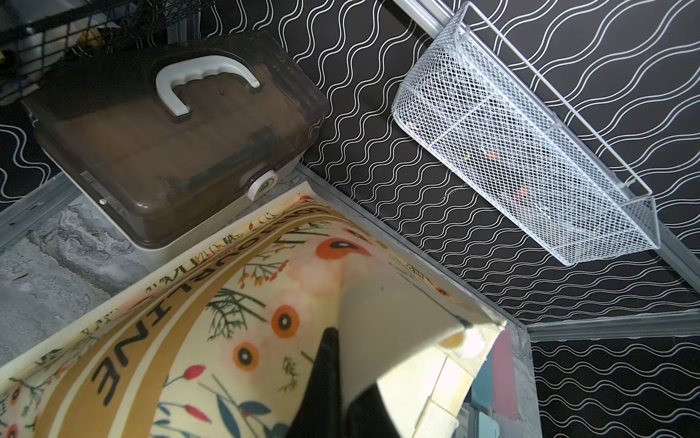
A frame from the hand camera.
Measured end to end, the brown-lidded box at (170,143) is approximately 13.0 in.
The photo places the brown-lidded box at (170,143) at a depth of 10.5 in.
